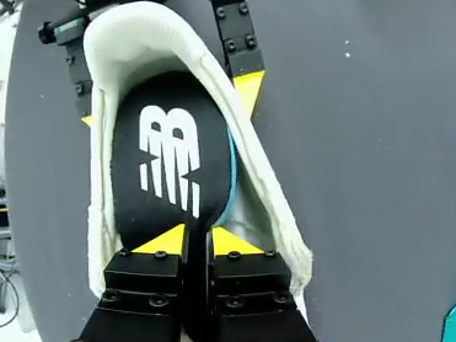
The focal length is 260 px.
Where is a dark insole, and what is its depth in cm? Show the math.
Position in the image: (171, 169)
Edges: (148, 80), (183, 221)
Apparent span = √((183 - 148)² + (221 - 80)²) = 145 px
True span ≈ 7.1 cm
Distance from the camera = focal length · true span / apparent span = 260 · 7.1 / 145 = 12.7 cm
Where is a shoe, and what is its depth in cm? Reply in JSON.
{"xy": [166, 102], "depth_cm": 12.5}
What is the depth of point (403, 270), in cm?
14.8
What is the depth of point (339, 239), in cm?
16.5
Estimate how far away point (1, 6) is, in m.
1.333
